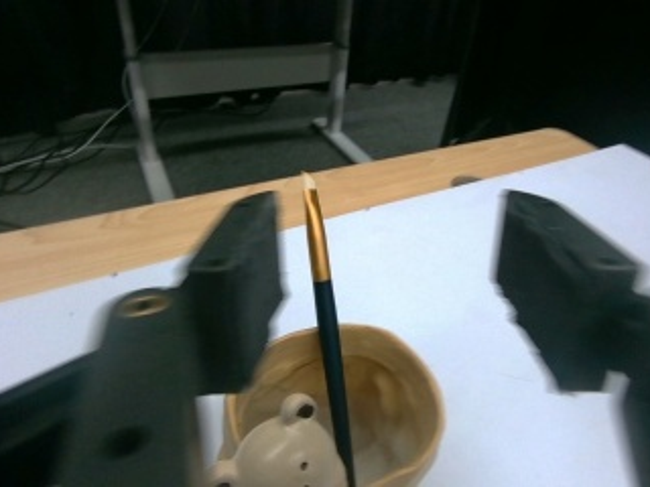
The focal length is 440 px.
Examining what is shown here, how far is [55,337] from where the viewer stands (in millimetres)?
256

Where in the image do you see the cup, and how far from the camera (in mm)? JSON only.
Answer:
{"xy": [417, 404], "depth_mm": 168}

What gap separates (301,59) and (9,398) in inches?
69.12

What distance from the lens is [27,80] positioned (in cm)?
164.8

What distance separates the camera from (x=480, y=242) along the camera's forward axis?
357 millimetres

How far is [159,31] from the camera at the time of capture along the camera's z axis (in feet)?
5.673

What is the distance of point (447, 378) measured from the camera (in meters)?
0.252

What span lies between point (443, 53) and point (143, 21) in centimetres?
157.7

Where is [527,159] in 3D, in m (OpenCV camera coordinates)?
(0.248, -0.103, 0.521)

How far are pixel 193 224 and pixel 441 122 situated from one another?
196.2 centimetres

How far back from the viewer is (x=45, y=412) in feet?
0.227

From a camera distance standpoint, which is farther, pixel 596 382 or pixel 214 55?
pixel 214 55

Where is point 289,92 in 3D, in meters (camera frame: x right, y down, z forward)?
(-0.174, -0.768, 2.257)

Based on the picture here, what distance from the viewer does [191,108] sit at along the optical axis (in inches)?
80.59

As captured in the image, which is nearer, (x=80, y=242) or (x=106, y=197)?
(x=80, y=242)

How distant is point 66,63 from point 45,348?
1800 mm

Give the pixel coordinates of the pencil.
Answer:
(328,313)

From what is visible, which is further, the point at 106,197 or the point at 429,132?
the point at 429,132

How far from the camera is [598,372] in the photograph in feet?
0.252
